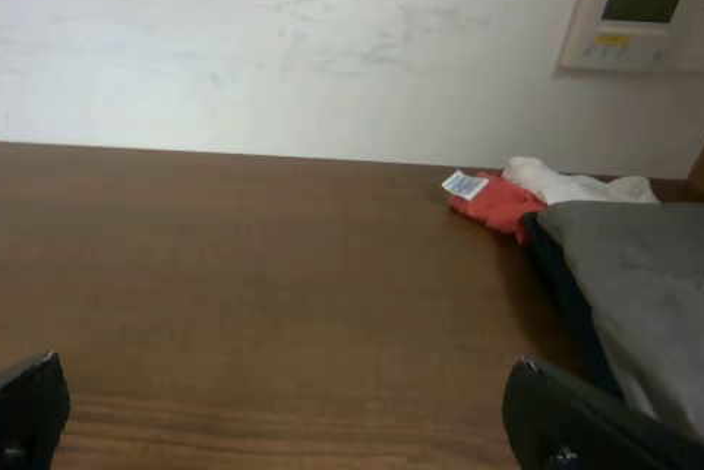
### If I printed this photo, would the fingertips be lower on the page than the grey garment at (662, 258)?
yes

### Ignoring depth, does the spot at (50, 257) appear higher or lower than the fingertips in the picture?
higher

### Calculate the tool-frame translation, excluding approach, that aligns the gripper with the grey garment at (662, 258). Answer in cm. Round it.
29 centimetres right, then 12 centimetres down

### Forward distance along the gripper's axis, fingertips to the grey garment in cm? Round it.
25 centimetres

